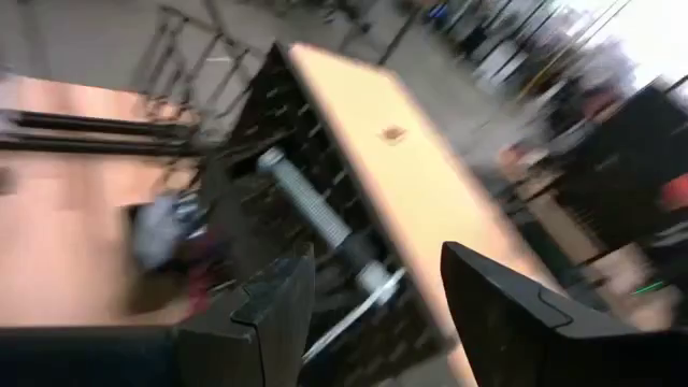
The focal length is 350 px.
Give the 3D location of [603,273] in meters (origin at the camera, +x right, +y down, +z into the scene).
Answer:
(1.533, 0.467, 2.043)

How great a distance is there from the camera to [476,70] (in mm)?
3944

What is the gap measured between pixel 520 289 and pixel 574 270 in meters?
2.380

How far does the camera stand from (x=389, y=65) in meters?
3.373

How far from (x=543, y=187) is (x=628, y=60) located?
1885mm

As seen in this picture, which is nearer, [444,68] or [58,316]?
[58,316]

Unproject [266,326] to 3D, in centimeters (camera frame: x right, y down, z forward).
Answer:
(-1.4, 2.3, 6.1)

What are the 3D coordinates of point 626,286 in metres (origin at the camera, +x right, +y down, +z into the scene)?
(1.684, 0.549, 2.062)

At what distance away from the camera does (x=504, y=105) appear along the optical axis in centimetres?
390.6

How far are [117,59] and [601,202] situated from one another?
305.6cm

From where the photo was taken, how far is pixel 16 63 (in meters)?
1.554

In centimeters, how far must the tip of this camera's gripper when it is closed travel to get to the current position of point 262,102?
28.9

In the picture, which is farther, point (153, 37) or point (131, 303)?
point (153, 37)

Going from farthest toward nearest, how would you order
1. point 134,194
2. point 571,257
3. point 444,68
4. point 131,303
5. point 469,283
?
1. point 444,68
2. point 571,257
3. point 134,194
4. point 131,303
5. point 469,283

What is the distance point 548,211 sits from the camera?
2.177 m

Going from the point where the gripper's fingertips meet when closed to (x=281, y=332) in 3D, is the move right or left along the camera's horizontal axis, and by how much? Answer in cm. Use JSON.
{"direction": "left", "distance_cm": 2.4}

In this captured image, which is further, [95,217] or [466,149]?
[466,149]

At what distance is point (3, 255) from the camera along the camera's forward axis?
462mm

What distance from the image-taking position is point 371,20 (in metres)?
3.751

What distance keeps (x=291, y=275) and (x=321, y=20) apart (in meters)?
4.392

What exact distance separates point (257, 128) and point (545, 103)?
12.715 ft

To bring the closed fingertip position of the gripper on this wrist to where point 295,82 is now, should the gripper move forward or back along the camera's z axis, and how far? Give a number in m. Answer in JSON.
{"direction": "forward", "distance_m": 0.215}

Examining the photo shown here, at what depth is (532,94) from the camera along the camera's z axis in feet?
11.842

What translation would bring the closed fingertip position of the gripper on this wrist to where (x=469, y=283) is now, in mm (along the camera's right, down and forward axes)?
(20, 3, -23)

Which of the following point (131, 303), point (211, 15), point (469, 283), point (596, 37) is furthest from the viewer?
point (596, 37)

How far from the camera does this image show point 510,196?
240.5 centimetres

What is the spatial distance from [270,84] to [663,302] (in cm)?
280.4
